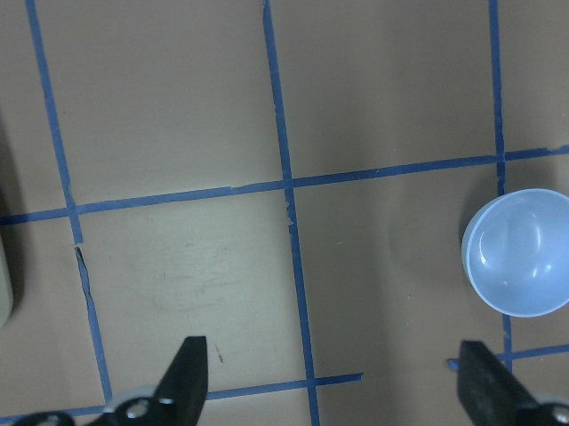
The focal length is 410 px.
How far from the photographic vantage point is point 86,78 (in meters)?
0.43

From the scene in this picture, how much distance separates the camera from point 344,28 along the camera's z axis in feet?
1.43

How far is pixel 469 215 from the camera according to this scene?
471 mm

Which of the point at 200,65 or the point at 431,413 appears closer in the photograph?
the point at 200,65

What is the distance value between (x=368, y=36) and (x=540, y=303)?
13.42 inches

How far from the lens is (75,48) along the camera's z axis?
1.412ft

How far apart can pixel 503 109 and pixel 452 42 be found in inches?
3.68

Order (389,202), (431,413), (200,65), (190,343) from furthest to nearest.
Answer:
(431,413) > (389,202) > (200,65) > (190,343)

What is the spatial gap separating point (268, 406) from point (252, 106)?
35.4 centimetres

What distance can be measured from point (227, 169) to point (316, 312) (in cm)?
19.5

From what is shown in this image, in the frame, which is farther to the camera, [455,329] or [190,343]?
[455,329]

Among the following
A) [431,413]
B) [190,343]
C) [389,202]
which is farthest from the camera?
[431,413]

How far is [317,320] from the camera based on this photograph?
482 millimetres

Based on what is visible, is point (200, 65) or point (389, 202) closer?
point (200, 65)

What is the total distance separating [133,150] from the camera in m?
0.45

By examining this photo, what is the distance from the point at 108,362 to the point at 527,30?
1.967ft

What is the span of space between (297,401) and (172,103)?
0.38 metres

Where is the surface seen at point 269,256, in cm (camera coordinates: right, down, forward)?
(-1.9, 4.8, 46.9)

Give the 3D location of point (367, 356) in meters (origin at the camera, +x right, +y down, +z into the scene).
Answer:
(0.096, 0.169, 0.491)

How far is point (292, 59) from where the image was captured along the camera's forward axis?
438 millimetres

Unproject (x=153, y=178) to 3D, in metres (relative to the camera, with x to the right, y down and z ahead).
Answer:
(-0.146, -0.039, 0.452)

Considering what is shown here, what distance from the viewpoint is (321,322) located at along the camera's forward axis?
0.48 m

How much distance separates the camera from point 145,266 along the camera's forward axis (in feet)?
1.53
